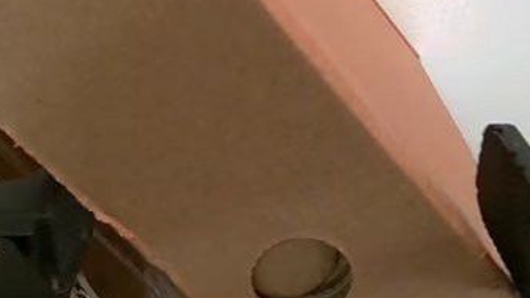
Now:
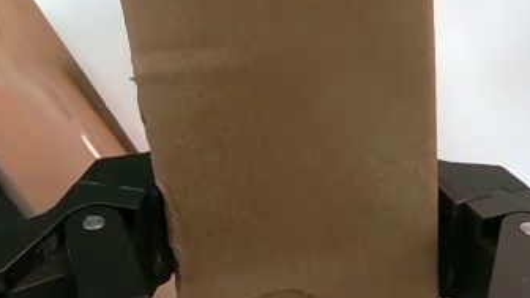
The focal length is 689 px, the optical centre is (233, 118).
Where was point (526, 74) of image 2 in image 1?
out of view
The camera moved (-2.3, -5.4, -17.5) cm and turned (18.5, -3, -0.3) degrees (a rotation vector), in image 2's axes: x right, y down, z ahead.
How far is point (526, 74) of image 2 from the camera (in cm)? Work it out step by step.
Same point in image 1: out of view, so can't triangulate
Depth by eye ~ 45.7 cm
